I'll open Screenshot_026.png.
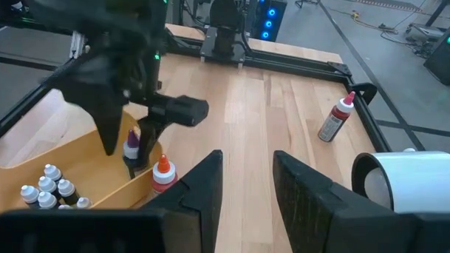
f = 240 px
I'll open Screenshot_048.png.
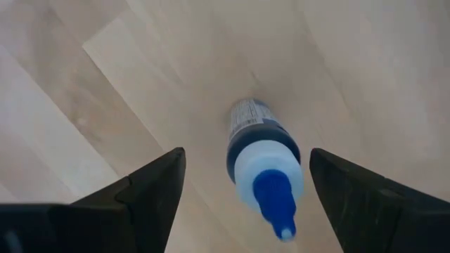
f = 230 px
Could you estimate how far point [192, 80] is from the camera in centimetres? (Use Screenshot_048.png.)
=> 16.6
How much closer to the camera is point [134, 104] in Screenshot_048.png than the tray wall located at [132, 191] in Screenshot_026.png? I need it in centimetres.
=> 13.6
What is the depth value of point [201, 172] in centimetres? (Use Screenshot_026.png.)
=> 8.1
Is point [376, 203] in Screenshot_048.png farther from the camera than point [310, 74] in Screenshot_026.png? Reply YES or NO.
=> NO.
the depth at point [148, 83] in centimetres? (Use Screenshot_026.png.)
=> 25.8
